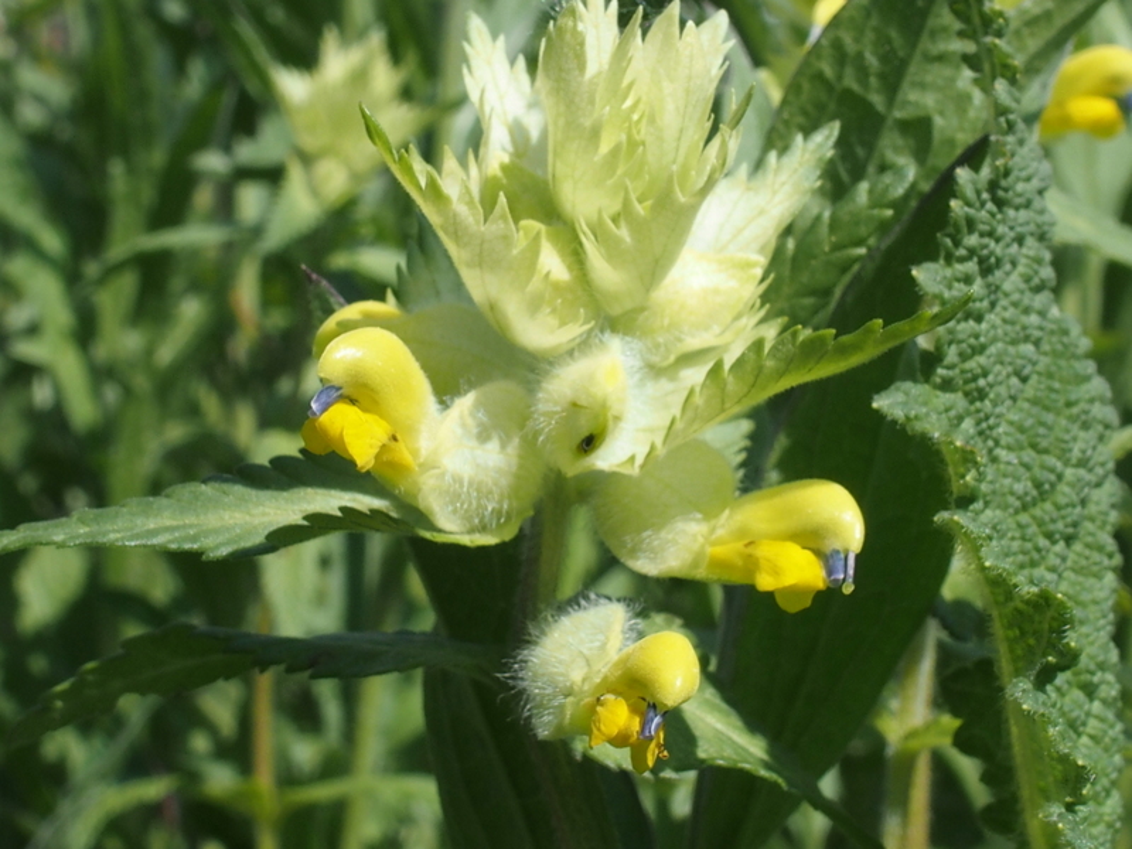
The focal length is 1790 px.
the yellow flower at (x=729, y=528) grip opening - 1.0 centimeters
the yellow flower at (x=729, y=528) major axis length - 2.2 centimeters
